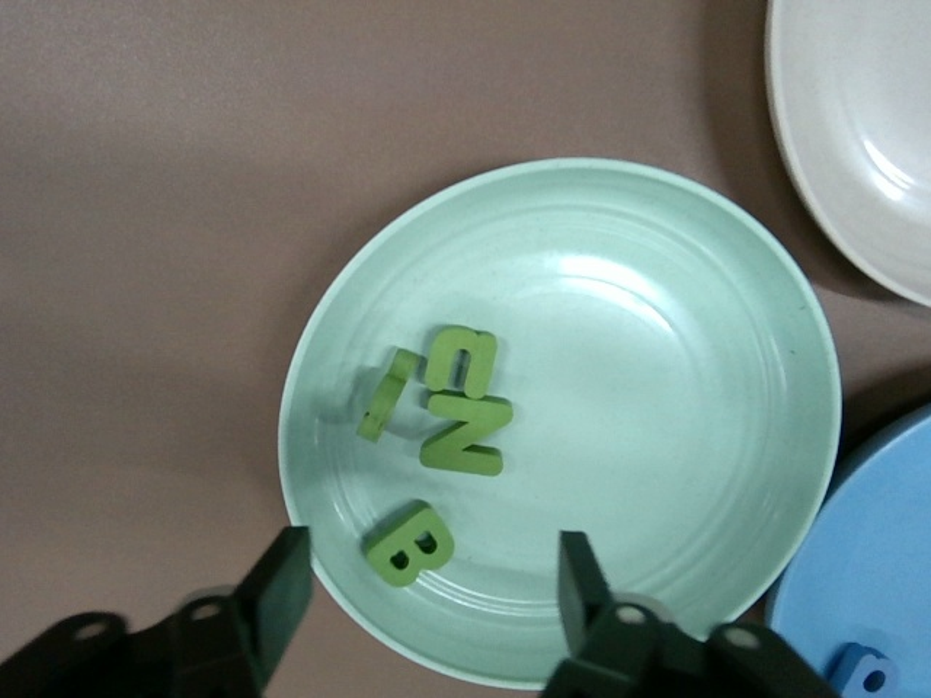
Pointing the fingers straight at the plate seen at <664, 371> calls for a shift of 8.2 cm to the right and 5.2 cm up.
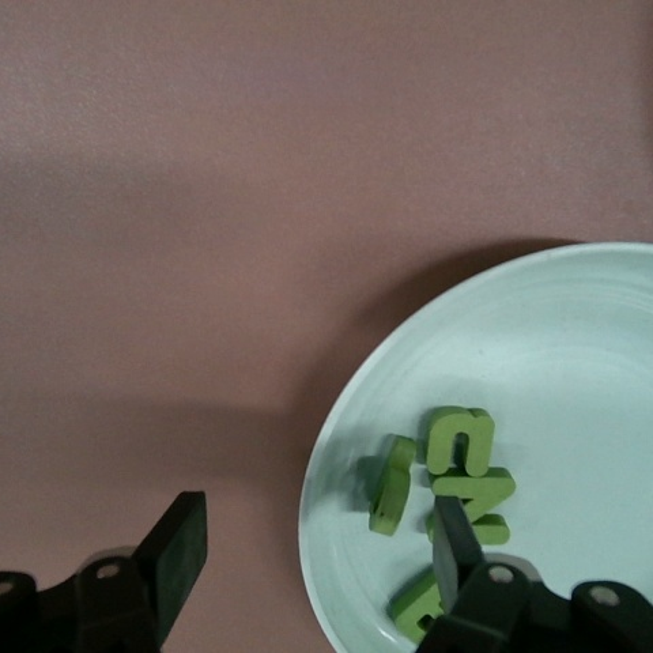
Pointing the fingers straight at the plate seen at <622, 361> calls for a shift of 10.8 cm to the right and 4.9 cm up.
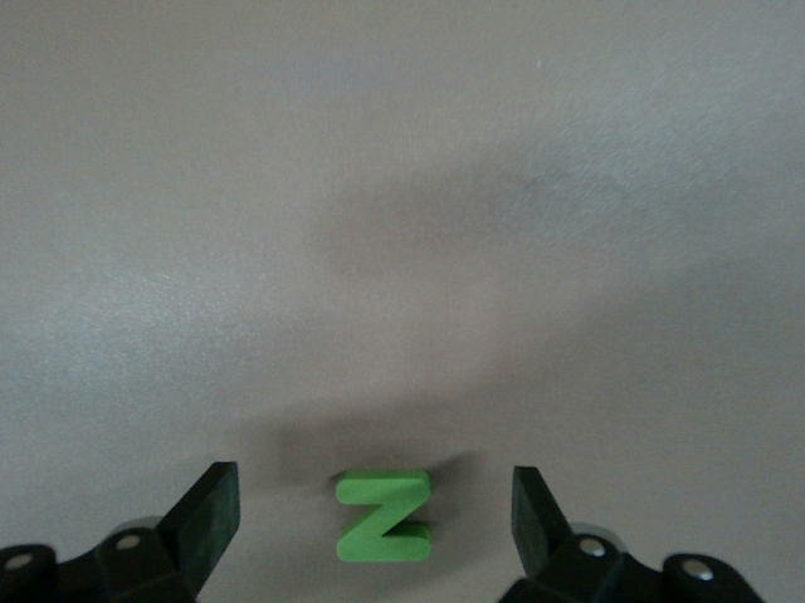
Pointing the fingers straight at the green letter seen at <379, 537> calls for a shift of 0.1 cm to the right and 1.7 cm down.
